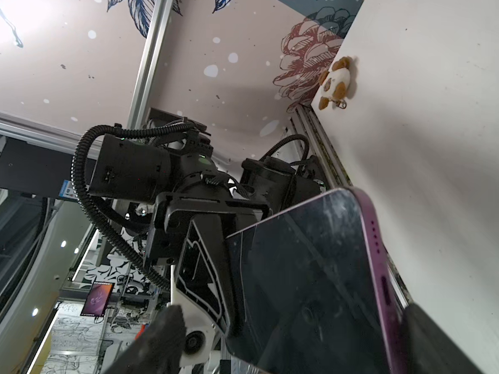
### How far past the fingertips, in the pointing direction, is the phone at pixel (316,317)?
The phone at pixel (316,317) is 1cm ahead.

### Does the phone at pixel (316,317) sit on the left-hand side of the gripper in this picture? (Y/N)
N

